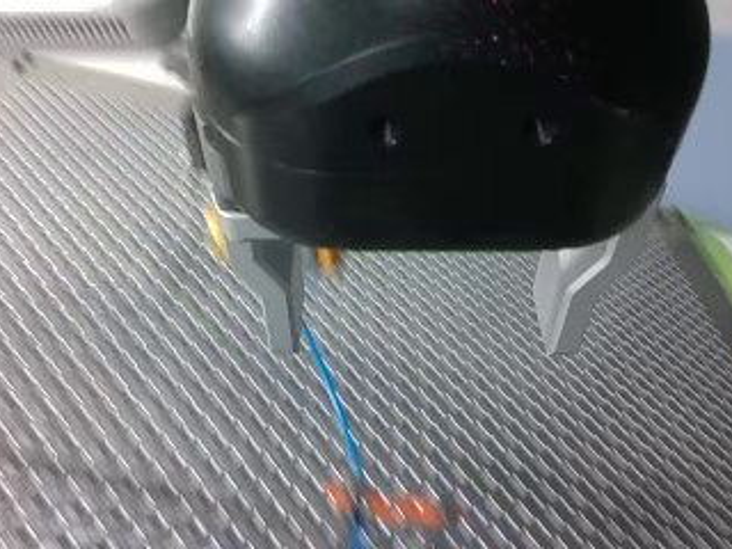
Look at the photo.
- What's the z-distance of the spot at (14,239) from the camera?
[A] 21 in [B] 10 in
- [A] 21 in
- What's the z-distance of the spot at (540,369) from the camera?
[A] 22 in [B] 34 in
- [A] 22 in
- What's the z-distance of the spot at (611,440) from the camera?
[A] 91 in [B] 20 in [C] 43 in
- [B] 20 in
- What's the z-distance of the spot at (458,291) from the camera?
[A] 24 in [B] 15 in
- [A] 24 in
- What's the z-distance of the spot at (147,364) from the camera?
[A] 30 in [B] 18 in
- [B] 18 in
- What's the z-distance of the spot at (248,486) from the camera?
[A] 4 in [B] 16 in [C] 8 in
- [B] 16 in
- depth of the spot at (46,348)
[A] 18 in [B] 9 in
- [A] 18 in
